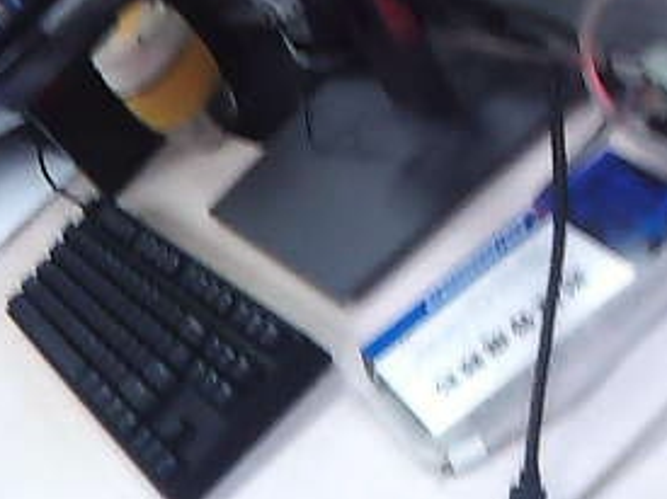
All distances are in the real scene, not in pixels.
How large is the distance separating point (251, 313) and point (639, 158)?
248 mm

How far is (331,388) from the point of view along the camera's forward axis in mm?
686

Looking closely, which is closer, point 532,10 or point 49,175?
point 532,10

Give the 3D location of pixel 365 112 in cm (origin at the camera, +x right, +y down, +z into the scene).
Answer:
(2.3, -10.4, 86.9)

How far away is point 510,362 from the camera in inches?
23.42

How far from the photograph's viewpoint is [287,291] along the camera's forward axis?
780mm

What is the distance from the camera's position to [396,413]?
2.041 ft

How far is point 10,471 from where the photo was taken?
813 millimetres

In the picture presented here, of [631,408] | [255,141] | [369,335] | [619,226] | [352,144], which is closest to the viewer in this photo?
[631,408]

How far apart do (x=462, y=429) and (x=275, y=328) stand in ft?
0.50

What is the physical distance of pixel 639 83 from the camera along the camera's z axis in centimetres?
69.5

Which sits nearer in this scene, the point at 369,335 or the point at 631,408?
the point at 631,408

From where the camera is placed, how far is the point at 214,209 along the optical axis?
0.90 meters

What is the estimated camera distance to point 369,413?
0.65 meters

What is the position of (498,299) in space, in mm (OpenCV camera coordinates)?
(91, 28, 631)

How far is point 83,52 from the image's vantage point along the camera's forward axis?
97.2cm

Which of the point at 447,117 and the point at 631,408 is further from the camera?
the point at 447,117

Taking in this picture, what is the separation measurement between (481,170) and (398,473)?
22.7 centimetres

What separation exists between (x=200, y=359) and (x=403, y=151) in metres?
0.21

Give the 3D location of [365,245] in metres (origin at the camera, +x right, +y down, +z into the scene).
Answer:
(0.021, -0.002, 0.753)

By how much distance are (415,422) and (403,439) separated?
20mm

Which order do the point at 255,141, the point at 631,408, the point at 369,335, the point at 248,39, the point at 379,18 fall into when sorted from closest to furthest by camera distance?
the point at 631,408 < the point at 369,335 < the point at 379,18 < the point at 255,141 < the point at 248,39

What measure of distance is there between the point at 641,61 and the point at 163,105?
0.40 m
